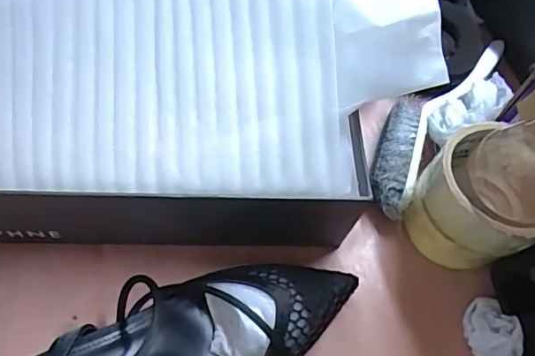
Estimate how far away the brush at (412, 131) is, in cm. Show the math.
Opposite edges: (498, 40), (386, 216)
Physical size across the line of sight ≈ 18.8 cm
Size in the image = sqrt((498 - 386)^2 + (216 - 40)^2) = 209 px
Focal length ≈ 500 px
Distance = focal length * physical size / size in the image = 500 * 18.8 / 209 = 45.0 cm
